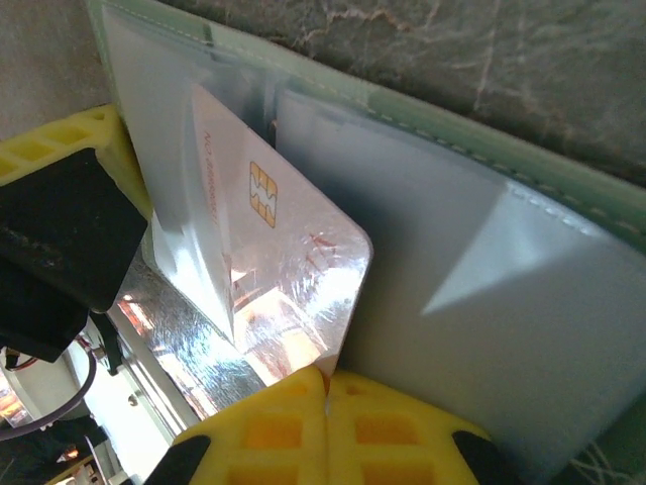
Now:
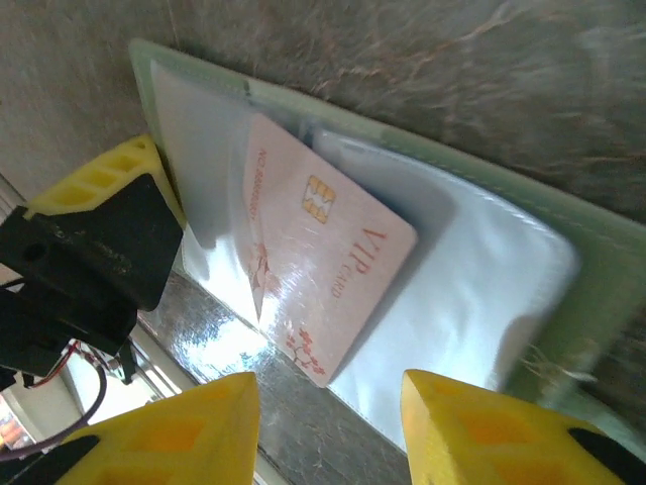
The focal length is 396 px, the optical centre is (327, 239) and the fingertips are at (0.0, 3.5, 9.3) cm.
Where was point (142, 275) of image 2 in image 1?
[82, 270]
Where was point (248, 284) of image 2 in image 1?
[212, 287]
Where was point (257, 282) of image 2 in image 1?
[224, 286]
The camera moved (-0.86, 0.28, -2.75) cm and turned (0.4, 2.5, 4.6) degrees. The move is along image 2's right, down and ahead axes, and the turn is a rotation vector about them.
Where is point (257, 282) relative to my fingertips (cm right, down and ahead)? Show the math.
Same point in image 1: (224, 286)
Lens distortion: small
Without the rotation = (224, 286) rotated by (-0.4, -2.5, -4.6) degrees = (210, 298)
Disparity in x = 210 - 257 = -47 px
Pixels from centre = 210 - 327 = -117 px
Depth = (focal length * move right - pixels from centre * move ahead) / disparity = (396 * (-0.86) - (-117) * (-2.75)) / (-47) = (-340.56 - 321.75) / (-47) = -662.31 / (-47) = 14.1 cm
Right of the camera = (x - centre x) * depth / focal length = (257 - 327) * 14.1 / 396 = -2.5 cm
Down from the camera = (y - centre y) * depth / focal length = (282 - 239) * 14.1 / 396 = 1.5 cm
From the fingertips = (right, down, depth) - fingertips = (-2.5, 1.5, 14.1) - (0.0, 3.5, 9.3) = (-2.5, -2.0, 4.8) cm
Between the fingers? no
